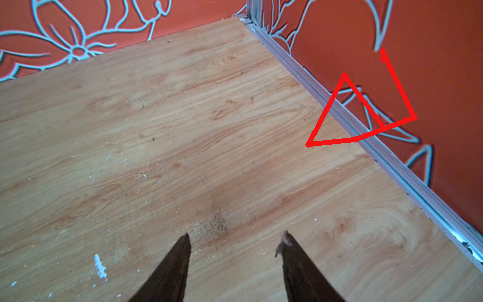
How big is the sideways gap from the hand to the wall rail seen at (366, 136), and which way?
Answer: My estimate is 252 mm right.
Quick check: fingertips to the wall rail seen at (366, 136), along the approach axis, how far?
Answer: Around 231 mm forward.
